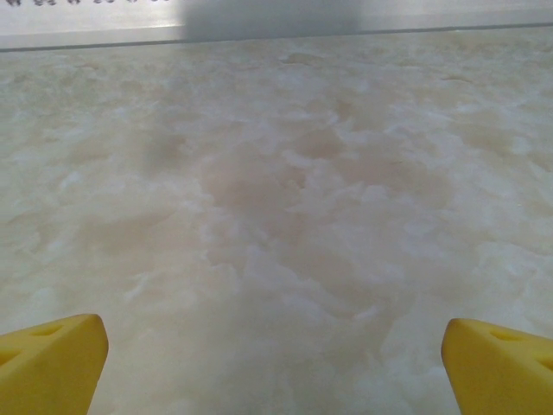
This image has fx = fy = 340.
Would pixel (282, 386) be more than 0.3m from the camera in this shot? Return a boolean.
false
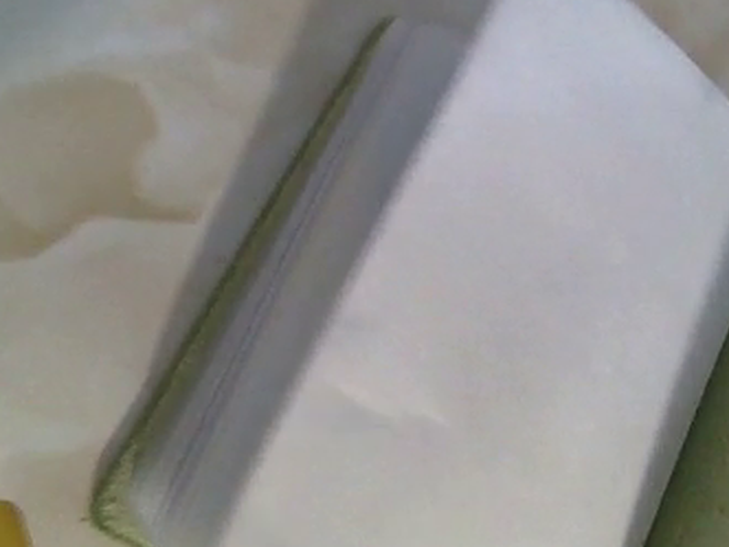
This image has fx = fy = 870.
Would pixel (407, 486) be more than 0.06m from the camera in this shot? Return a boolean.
true
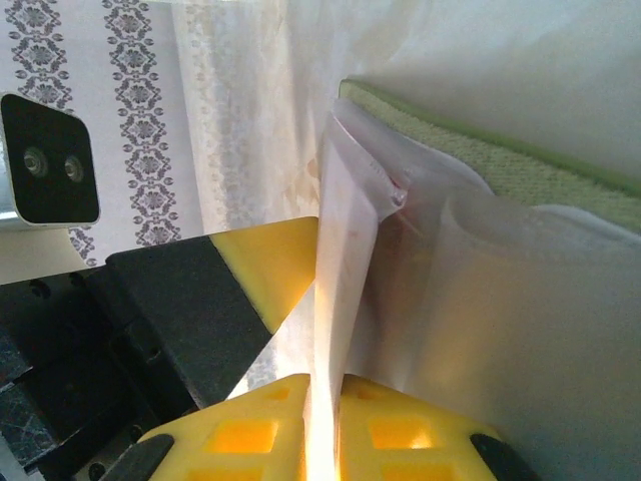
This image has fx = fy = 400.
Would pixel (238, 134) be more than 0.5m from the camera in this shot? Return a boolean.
false
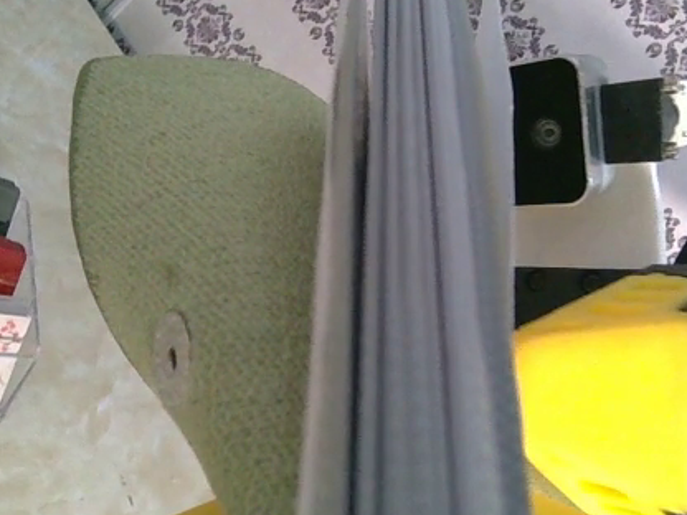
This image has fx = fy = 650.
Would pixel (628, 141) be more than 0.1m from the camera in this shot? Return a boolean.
true
